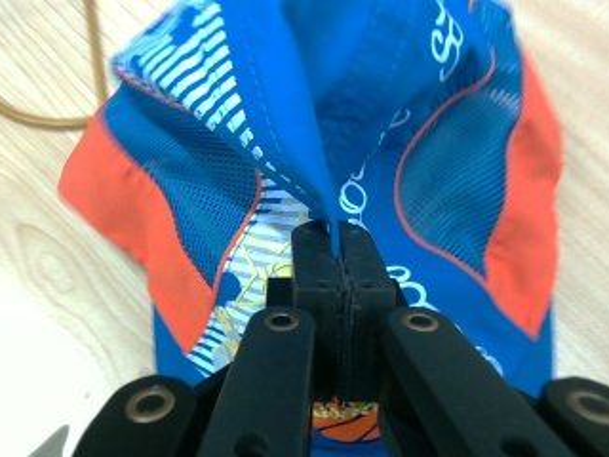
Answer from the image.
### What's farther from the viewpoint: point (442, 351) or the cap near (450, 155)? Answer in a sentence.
The cap near (450, 155), it's more distant.

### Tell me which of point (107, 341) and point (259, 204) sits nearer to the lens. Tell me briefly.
Going with point (259, 204).

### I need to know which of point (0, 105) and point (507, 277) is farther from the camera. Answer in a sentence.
The farther one is point (0, 105).

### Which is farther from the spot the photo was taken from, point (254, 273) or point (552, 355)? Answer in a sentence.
Point (552, 355), it's more distant.

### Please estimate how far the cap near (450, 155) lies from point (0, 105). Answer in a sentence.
That's roughly 228 mm.

